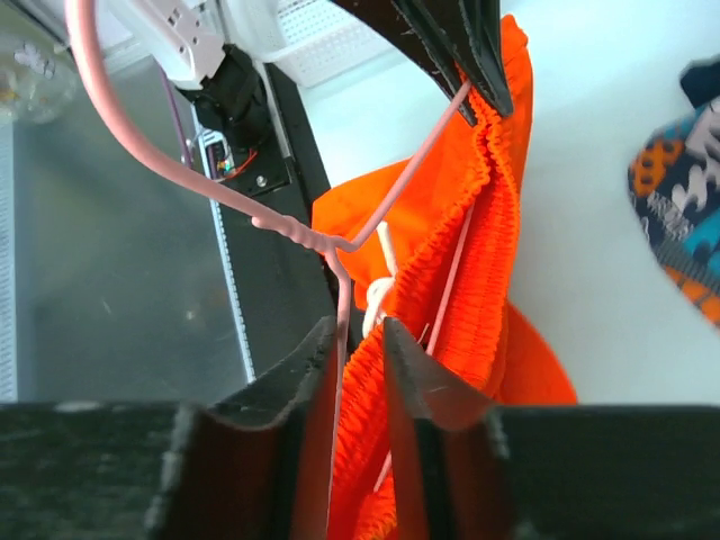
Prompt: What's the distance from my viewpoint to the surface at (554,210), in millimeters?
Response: around 510 millimeters

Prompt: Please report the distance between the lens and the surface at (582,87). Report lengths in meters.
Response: around 0.546 meters

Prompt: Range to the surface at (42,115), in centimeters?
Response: around 74.4 centimeters

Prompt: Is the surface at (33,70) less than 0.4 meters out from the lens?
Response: no

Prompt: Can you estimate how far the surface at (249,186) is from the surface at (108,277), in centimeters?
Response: around 24.4 centimeters

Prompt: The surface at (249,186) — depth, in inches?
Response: around 24.0 inches

